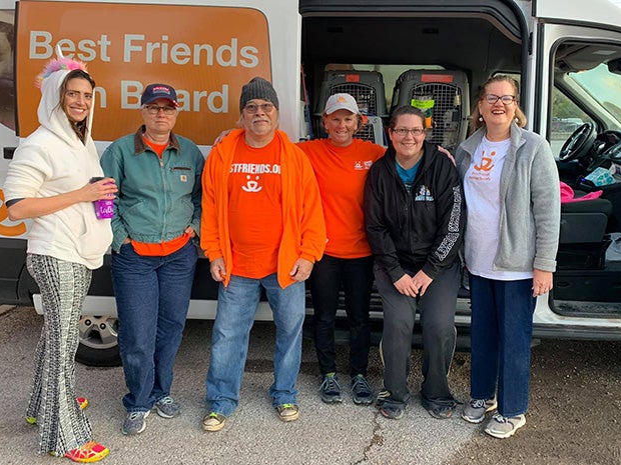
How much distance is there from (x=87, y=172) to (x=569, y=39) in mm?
2344

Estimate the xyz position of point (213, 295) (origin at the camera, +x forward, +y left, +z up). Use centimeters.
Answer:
(300, 51, -34)

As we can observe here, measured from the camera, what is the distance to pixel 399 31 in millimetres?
4771

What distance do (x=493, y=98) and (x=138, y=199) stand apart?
1581 millimetres

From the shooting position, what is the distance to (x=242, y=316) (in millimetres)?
2677

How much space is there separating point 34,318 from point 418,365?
275 cm

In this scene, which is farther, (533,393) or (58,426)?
(533,393)

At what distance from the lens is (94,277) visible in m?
3.02

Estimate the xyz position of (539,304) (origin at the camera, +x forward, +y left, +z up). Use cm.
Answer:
(287, -119, -37)

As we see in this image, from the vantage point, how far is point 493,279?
2514 mm

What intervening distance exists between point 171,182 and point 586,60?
2.81 meters

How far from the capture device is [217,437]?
2611 millimetres

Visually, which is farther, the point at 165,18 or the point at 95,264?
the point at 165,18

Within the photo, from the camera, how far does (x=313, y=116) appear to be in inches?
195

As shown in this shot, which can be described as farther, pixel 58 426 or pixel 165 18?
pixel 165 18

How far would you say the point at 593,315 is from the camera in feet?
9.52

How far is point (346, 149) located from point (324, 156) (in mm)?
113

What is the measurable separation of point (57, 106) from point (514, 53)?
385 cm

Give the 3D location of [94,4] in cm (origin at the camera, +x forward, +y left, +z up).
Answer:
(281, 107, 113)

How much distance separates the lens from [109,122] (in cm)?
286

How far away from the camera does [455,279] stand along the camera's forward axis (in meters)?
2.62
